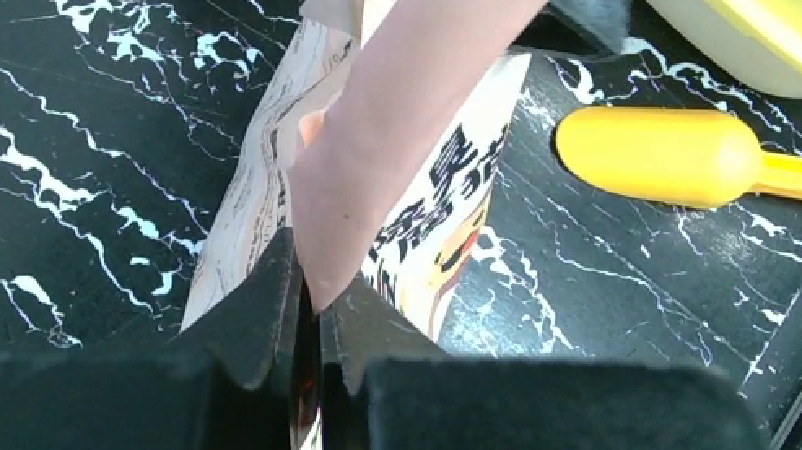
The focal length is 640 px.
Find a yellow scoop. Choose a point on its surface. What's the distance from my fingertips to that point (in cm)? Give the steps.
Where the fingertips would meet: at (309, 244), depth ≈ 14.9 cm
Yellow scoop: at (679, 156), depth ≈ 37.2 cm
Ahead = object depth - fingertip depth = 37.2 - 14.9 = 22.3 cm
Right of the fingertips ≈ 21.6 cm
Down from the fingertips ≈ -2.2 cm
Distance = sqrt(ahead^2 + right^2 + down^2) = sqrt(22.3^2 + 21.6^2 + (-2.2)^2) = 31.1 cm
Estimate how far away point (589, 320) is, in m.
0.38
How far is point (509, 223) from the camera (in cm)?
39.3
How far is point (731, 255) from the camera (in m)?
0.40
